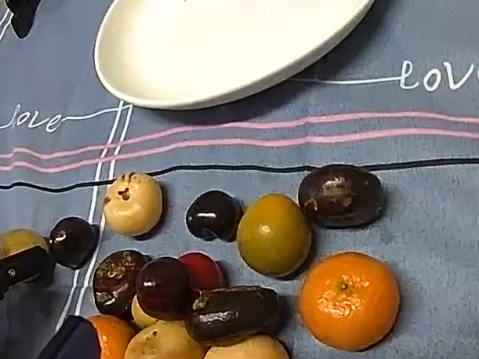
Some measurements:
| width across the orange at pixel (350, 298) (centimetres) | 4.5 |
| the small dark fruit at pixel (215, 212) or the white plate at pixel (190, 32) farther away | white plate |
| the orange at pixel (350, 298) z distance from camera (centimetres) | 20.5 |
